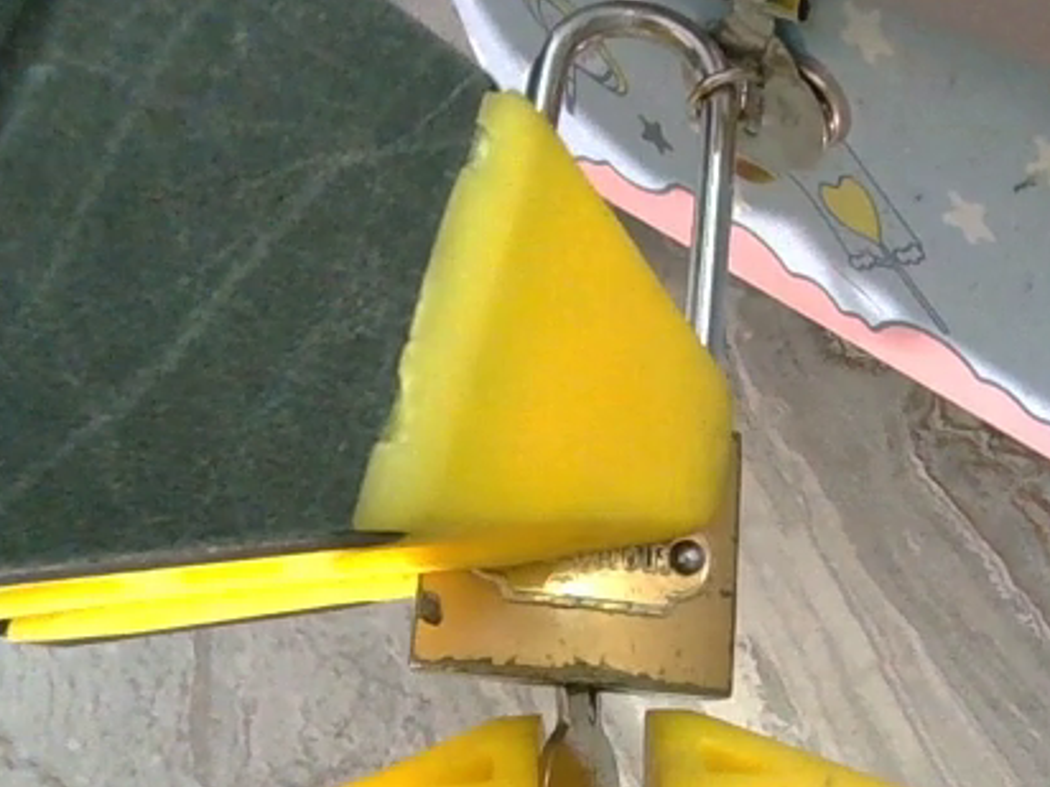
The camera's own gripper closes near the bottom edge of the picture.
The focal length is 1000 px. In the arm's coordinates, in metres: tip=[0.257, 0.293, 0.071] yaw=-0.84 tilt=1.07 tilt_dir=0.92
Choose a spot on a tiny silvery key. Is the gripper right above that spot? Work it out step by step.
Tiny silvery key: pixel (572, 775)
Going straight down, the gripper lands at: (609, 766)
Gap right in the picture ≈ 0.002 m
Gap up in the picture ≈ -0.004 m
Picture right, in the arm's axes = (cos(yaw), sin(yaw)) = (cos(-0.84), sin(-0.84)) = (0.667, -0.745)
Picture up, in the arm's axes = (-sin(yaw), cos(yaw)) = (0.745, 0.667)
Move = gap right × picture right + gap up × picture up = 0.002 × (0.667, -0.745) + (-0.004) × (0.745, 0.667) = (-0.002, -0.004) m
Target = tip + move = (0.257, 0.293) + (-0.002, -0.004) = (0.255, 0.289) m
Distance to move = √((-0.002)² + (-0.004)²) = 0.004 m
Lined up (within 0.02 m)? 0.004 < 0.02, so yes
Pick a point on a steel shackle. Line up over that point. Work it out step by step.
Steel shackle: pixel (712, 238)
Going straight down, the gripper lands at: (609, 766)
Gap right in the picture ≈ 0.016 m
Gap up in the picture ≈ 0.048 m
Picture right, in the arm's axes = (cos(yaw), sin(yaw)) = (cos(-0.84), sin(-0.84)) = (0.667, -0.745)
Picture up, in the arm's axes = (-sin(yaw), cos(yaw)) = (0.745, 0.667)
Move = gap right × picture right + gap up × picture up = 0.016 × (0.667, -0.745) + 0.048 × (0.745, 0.667) = (0.046, 0.020) m
Target = tip + move = (0.257, 0.293) + (0.046, 0.020) = (0.303, 0.313) m
Distance to move = √(0.046² + 0.020²) = 0.050 m
Already lined up (within 0.02 m)? 0.050 ≥ 0.02, so no
